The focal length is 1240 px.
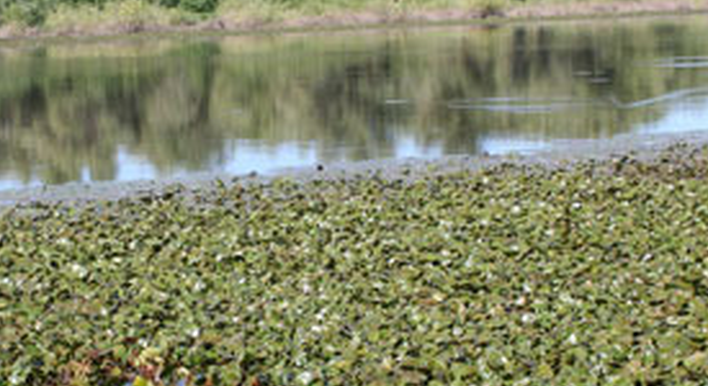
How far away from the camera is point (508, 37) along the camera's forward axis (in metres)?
58.8

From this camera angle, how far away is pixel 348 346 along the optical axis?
8856 mm

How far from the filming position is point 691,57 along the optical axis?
42.1 meters

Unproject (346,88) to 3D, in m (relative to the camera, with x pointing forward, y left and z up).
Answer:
(33.83, 0.22, 2.84)

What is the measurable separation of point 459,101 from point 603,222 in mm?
17244

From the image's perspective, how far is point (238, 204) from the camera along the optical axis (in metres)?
15.6

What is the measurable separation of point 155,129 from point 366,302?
54.3 ft

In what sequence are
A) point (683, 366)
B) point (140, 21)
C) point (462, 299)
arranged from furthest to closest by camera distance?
point (140, 21)
point (462, 299)
point (683, 366)

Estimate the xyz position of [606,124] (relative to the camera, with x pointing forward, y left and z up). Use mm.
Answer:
(24507, -4868, 1328)

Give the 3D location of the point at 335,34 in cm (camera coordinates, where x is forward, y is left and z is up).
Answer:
(6598, 97, 843)

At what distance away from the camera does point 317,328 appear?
9282 millimetres

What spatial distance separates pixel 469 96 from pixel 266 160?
11.5 meters

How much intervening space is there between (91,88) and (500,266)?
26.6m

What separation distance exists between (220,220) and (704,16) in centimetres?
6603

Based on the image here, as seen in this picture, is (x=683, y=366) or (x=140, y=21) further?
(x=140, y=21)

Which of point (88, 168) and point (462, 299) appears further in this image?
point (88, 168)

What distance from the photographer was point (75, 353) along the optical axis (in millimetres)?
8860

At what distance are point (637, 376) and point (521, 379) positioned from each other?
0.70 meters

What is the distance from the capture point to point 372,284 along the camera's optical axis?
10.7 m

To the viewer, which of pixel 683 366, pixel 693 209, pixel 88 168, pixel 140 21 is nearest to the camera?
pixel 683 366

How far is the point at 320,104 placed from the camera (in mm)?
30027

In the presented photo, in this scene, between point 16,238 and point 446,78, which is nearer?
point 16,238

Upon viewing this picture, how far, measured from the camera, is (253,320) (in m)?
9.73
